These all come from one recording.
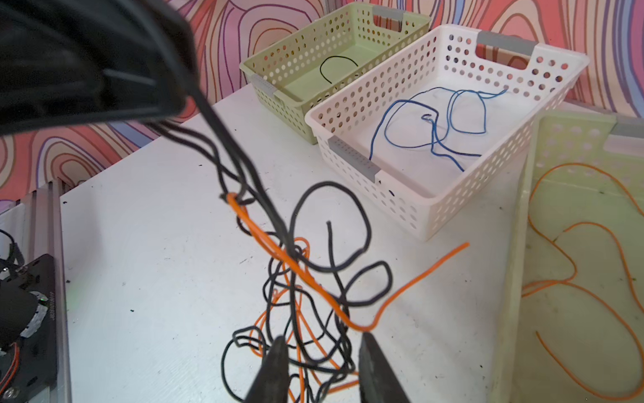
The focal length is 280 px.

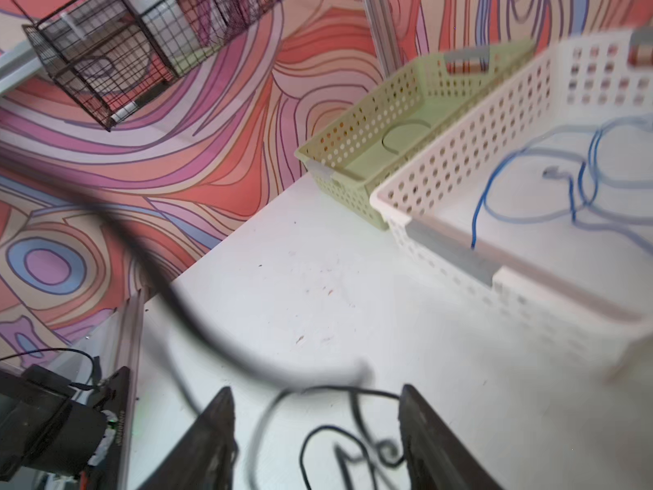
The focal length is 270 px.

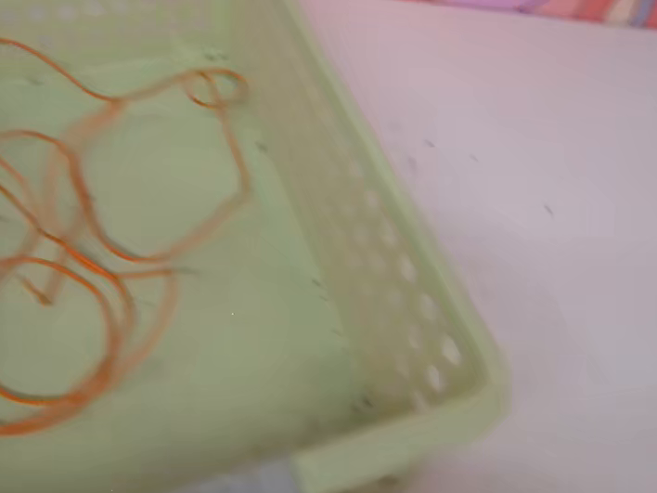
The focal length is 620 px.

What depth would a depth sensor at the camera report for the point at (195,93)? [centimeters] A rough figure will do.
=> about 35 centimetres
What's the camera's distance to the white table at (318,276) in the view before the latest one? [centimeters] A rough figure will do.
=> about 37 centimetres
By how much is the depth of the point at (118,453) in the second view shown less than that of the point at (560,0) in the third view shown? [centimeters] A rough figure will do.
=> 18 centimetres
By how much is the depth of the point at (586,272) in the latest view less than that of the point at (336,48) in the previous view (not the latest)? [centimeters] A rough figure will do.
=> 27 centimetres
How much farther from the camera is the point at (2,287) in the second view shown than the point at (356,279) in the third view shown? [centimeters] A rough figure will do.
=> 22 centimetres
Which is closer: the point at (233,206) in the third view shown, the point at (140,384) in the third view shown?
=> the point at (140,384) in the third view shown
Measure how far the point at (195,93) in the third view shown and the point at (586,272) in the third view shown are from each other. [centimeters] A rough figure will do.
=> about 23 centimetres
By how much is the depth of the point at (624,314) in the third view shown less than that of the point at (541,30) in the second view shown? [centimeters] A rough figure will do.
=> 11 centimetres
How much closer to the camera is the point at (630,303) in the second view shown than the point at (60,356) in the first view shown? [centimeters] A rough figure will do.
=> 13 centimetres
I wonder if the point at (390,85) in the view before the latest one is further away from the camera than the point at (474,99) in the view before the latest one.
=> yes
